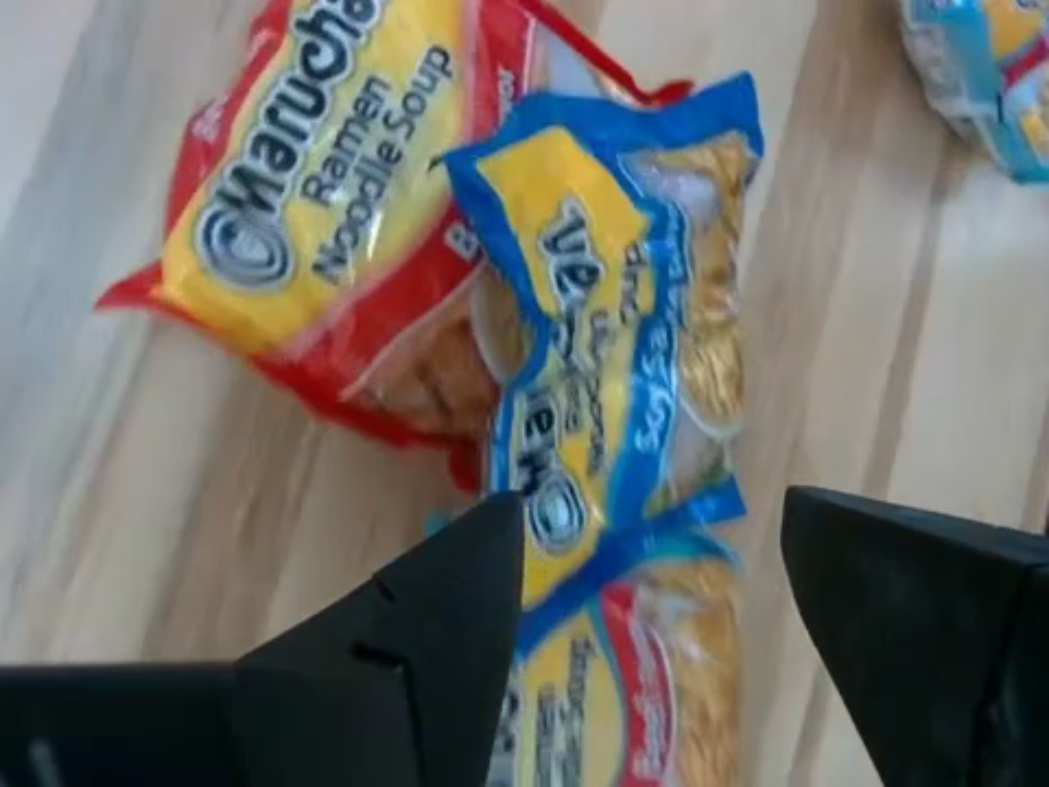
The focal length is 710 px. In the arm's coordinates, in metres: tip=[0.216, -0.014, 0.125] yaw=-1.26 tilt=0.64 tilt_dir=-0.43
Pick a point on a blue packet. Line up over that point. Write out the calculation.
Blue packet: at (615, 394)
Where the gripper would land: (654, 525)
Gap right in the image ≈ 0.030 m, after correcting for the viewing angle (in raw pixels, the point is left of the landing spot)
Gap up in the image ≈ 0.029 m
Image right, in the arm's axes = (cos(yaw), sin(yaw)) = (cos(-1.26), sin(-1.26)) = (0.306, -0.952)
Image up, in the arm's axes = (-sin(yaw), cos(yaw)) = (0.952, 0.306)
Move = gap right × image right + gap up × image up = 0.030 × (0.306, -0.952) + 0.029 × (0.952, 0.306) = (0.037, -0.020) m
Goal = tip + move = (0.216, -0.014) + (0.037, -0.020) = (0.253, -0.034) m
Length of the move = √(0.037² + (-0.020)²) = 0.042 m
Already lined up (within 0.02 m)? 0.042 ≥ 0.02, so no
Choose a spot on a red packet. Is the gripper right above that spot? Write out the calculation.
Red packet: at (322, 200)
Where the gripper would land: (654, 525)
Gap right in the image ≈ -0.043 m
Gap up in the image ≈ 0.075 m
Image right, in the arm's axes = (cos(yaw), sin(yaw)) = (cos(-1.26), sin(-1.26)) = (0.306, -0.952)
Image up, in the arm's axes = (-sin(yaw), cos(yaw)) = (0.952, 0.306)
Move = gap right × image right + gap up × image up = -0.043 × (0.306, -0.952) + 0.075 × (0.952, 0.306) = (0.058, 0.064) m
Goal = tip + move = (0.216, -0.014) + (0.058, 0.064) = (0.274, 0.050) m
Length of the move = √(0.058² + 0.064²) = 0.086 m
Lined up (within 0.02 m)? 0.086 ≥ 0.02, so no
